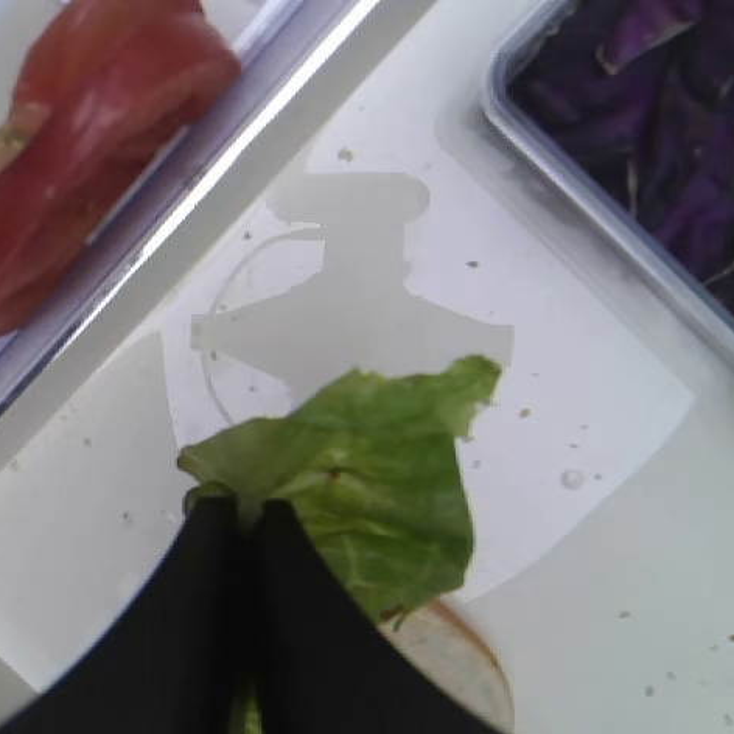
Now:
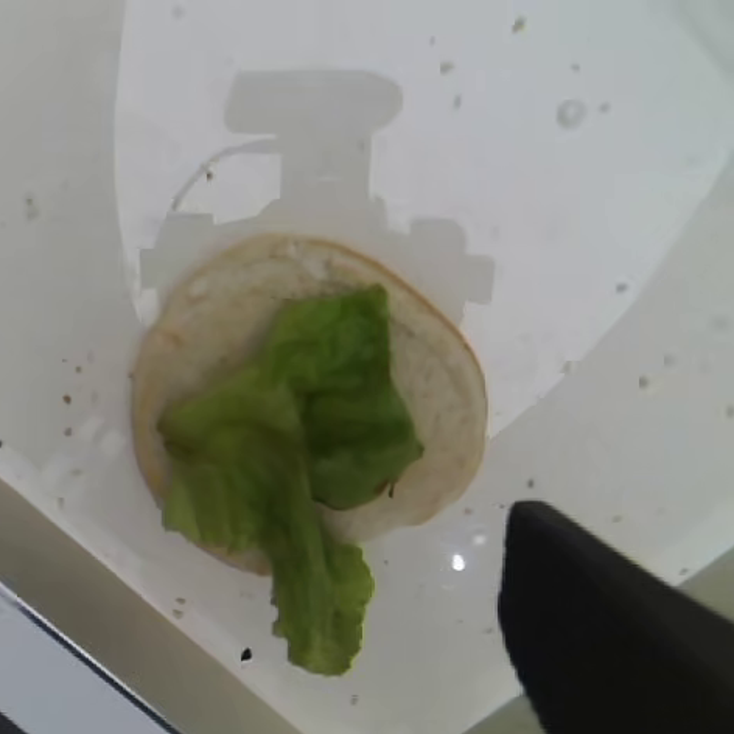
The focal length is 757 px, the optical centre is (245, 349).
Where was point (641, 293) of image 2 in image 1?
[639, 620]
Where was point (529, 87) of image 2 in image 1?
[537, 457]
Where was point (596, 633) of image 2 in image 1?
on the gripper
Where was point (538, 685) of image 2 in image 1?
on the gripper
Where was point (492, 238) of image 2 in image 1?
[510, 569]
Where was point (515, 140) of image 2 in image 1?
[527, 495]
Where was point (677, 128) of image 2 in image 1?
[662, 494]
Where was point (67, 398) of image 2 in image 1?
hidden
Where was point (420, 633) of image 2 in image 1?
out of view
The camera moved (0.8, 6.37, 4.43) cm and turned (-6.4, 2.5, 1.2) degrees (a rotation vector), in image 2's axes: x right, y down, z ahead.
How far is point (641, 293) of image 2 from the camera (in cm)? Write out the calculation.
Match in image 1: (639, 620)
Lens distortion: small
Corrected for the turn = (639, 620) rotated by (6.4, -2.5, -1.2) degrees = (591, 516)
Disparity in y = 516 - 293 = 223 px
Pixels from centre = 516 - 349 = 167 px
Depth = (focal length * move down - pixels from centre * move ahead) / disparity = (757 * 6.37 - 167 * 4.43) / 223 = (4822.09 - 739.81) / 223 = 4082.28 / 223 = 18.3 cm
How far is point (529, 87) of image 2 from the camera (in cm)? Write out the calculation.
Match in image 1: (537, 457)
Lens distortion: small
Corrected for the turn = (537, 457) rotated by (6.4, -2.5, -1.2) degrees = (498, 365)
Disparity in y = 365 - 87 = 278 px
Pixels from centre = 365 - 349 = 16 px
Depth = (focal length * move down - pixels from centre * move ahead) / disparity = (757 * 6.37 - 16 * 4.43) / 278 = (4822.09 - 70.88) / 278 = 4751.21 / 278 = 17.1 cm
